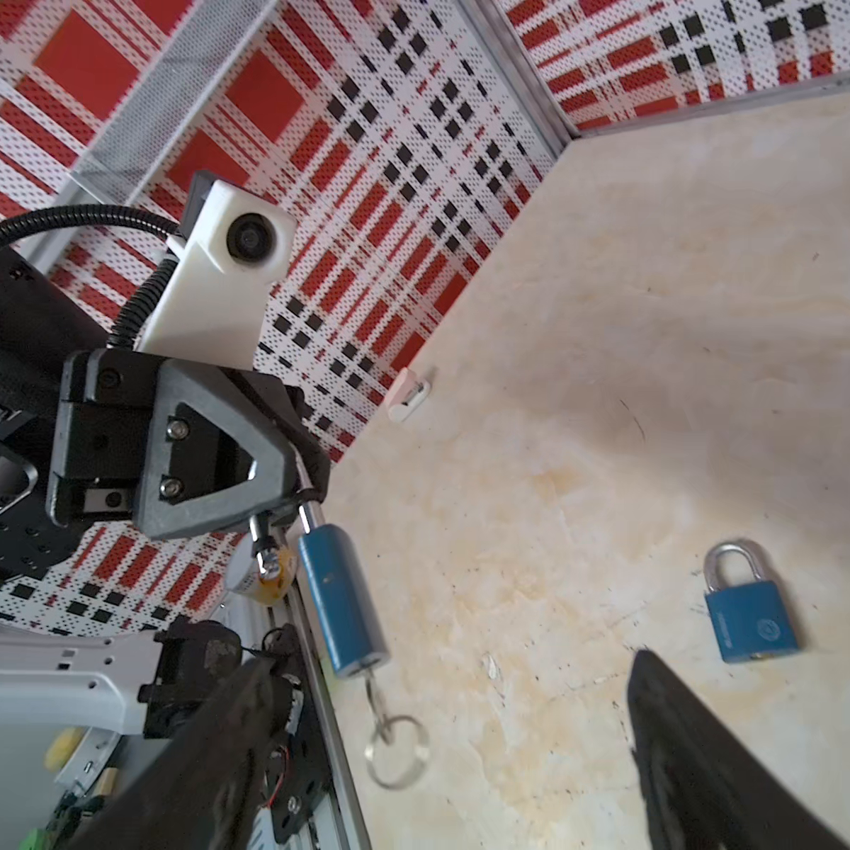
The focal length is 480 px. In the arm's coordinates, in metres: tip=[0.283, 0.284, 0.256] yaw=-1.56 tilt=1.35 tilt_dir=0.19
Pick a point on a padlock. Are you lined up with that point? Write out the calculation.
Padlock: at (748, 612)
Spot straight below the gripper: (771, 839)
Error right in the image ≈ 0.035 m (as if seen from straight overhead; perspective puts the point's pixel left of the landing spot)
Error up in the image ≈ 0.088 m
Image right, in the arm's axes = (cos(yaw), sin(yaw)) = (cos(-1.56), sin(-1.56)) = (0.011, -1.000)
Image up, in the arm's axes = (-sin(yaw), cos(yaw)) = (1.000, 0.011)
Move = error right × image right + error up × image up = 0.035 × (0.011, -1.000) + 0.088 × (1.000, 0.011) = (0.088, -0.034) m
New position = tip + move = (0.283, 0.284) + (0.088, -0.034) = (0.371, 0.250) m
Distance to move = √(0.088² + (-0.034)²) = 0.094 m
Lined up (within 0.02 m)? 0.094 ≥ 0.02, so no
